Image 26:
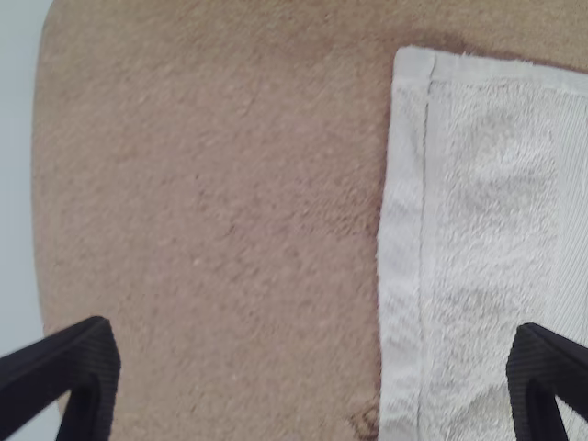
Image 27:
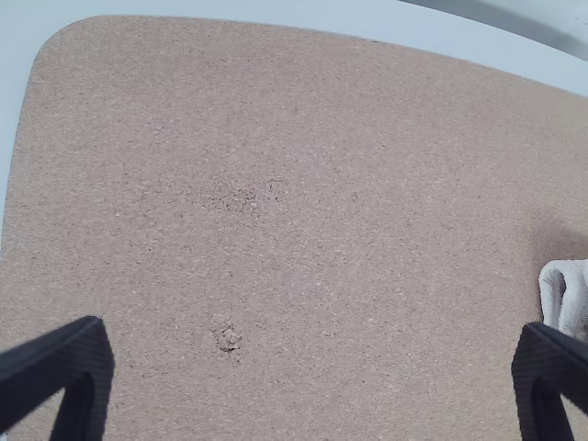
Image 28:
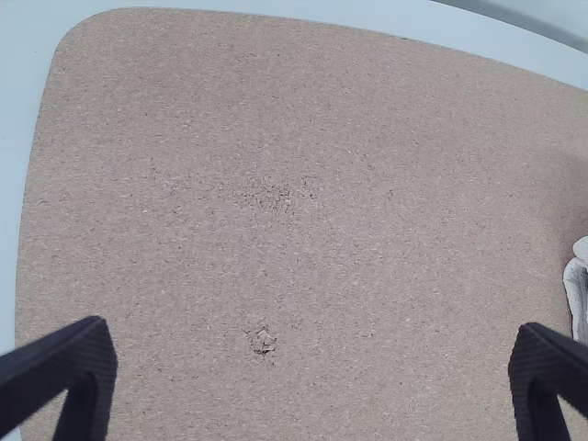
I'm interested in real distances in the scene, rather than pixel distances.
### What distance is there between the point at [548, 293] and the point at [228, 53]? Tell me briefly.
It comes to 0.240 metres.

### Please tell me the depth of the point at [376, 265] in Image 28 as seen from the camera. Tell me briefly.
About 0.254 metres from the camera.

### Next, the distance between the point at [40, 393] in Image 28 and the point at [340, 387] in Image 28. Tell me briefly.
~0.180 metres

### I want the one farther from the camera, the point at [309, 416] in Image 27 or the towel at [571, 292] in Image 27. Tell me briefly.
The towel at [571, 292] in Image 27 is further away.

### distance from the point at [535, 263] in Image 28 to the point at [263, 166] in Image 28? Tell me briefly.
About 0.175 metres.

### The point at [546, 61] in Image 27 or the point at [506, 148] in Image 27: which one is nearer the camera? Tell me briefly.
The point at [506, 148] in Image 27 is closer.

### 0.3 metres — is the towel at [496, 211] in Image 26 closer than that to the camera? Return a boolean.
true

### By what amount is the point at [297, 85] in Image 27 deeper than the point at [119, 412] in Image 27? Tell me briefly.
I'd say 0.081 metres.

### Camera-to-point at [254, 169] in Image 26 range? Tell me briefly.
It's about 0.164 metres away.

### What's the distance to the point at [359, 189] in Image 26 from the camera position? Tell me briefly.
Roughly 0.165 metres from the viewpoint.

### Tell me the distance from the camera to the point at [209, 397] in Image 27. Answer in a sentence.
The camera is 0.223 metres from the point at [209, 397] in Image 27.

